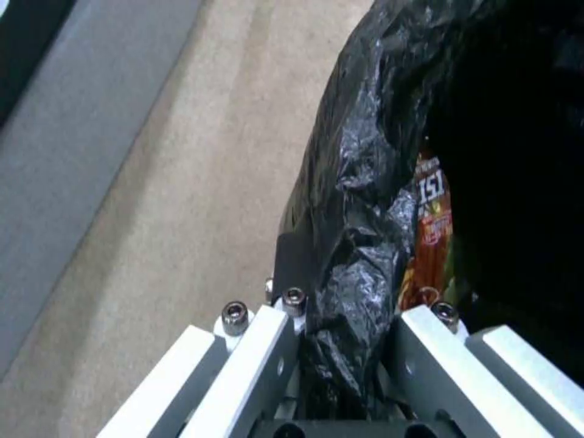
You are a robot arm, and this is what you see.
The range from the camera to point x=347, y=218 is 92 millimeters.
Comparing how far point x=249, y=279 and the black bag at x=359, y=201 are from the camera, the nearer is the black bag at x=359, y=201.
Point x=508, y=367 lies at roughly 72 millimeters from the camera.
